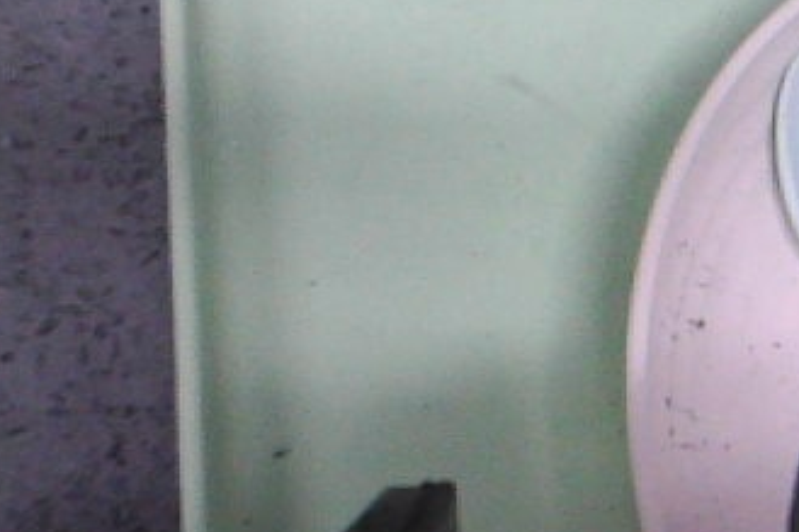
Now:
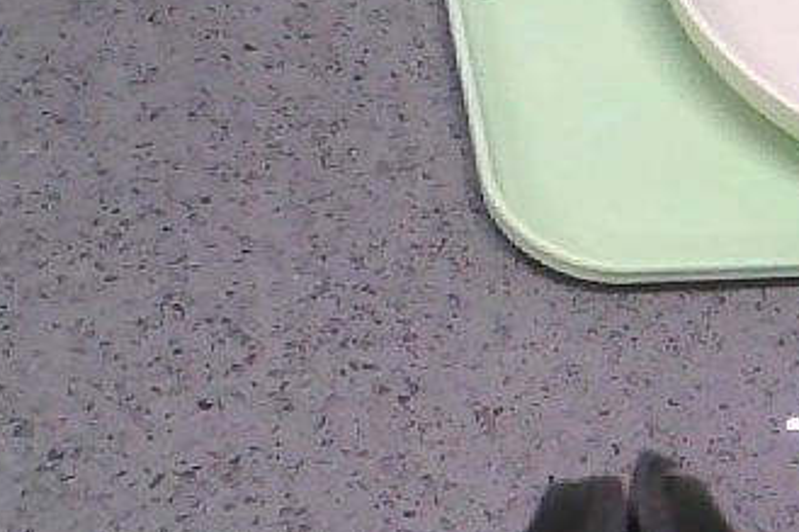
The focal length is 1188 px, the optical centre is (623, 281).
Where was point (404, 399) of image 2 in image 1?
out of view
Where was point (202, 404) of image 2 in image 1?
out of view
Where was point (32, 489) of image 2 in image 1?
out of view
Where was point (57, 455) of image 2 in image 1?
out of view
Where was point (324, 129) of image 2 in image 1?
out of view
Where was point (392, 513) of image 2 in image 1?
out of view
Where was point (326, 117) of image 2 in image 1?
out of view
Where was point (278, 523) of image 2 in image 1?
out of view
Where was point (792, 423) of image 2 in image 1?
out of view
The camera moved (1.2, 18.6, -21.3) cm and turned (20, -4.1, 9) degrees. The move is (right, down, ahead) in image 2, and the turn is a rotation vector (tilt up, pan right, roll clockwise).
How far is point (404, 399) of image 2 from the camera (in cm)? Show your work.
Same point in image 1: out of view, so can't triangulate
Depth by eye ~ 28.7 cm
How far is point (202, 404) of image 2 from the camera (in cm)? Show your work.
Same point in image 1: out of view, so can't triangulate
Depth by eye ~ 27.4 cm
